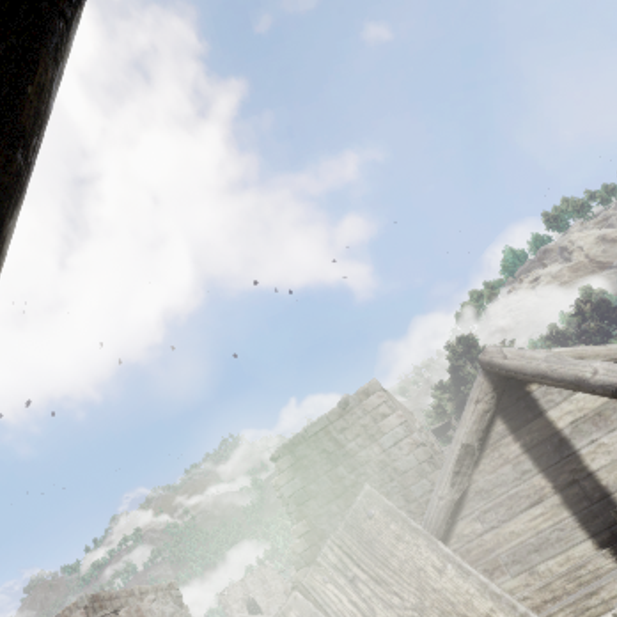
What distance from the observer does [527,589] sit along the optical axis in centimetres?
851

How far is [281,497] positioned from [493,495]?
14231 mm

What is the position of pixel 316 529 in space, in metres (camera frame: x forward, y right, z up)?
(17.07, 0.22, -6.94)

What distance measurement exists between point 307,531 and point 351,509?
1720cm

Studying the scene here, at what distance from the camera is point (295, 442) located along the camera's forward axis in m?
18.3

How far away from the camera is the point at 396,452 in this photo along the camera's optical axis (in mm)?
17120

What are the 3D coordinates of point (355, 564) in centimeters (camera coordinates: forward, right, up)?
(115, 10, -54)

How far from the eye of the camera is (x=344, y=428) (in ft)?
58.8

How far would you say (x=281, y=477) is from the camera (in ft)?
58.9

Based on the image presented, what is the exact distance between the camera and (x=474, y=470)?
9313mm

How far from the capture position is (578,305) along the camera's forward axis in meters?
60.9

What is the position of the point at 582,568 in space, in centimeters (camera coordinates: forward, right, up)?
(825, 377, -372)

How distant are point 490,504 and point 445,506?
65 cm

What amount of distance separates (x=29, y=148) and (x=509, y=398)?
918 centimetres

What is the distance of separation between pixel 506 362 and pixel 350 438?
947cm

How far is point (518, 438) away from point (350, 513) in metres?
8.74

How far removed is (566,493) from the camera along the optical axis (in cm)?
876

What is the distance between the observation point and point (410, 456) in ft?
55.5
